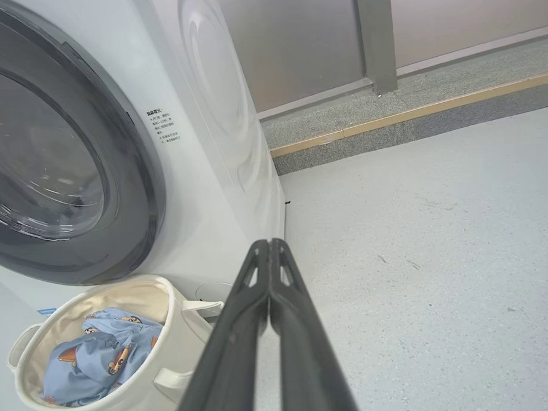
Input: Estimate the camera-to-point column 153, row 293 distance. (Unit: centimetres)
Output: The depth is 58.8 cm.
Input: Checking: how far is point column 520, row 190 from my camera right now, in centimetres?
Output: Close to 75.0 cm.
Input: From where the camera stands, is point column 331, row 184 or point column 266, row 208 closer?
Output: Pretty sure it's point column 266, row 208.
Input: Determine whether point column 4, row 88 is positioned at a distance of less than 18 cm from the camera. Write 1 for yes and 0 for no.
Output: 0
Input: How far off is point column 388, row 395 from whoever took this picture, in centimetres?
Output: Roughly 47.4 cm.
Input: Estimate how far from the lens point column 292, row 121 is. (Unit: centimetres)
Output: Approximately 126.1 cm.
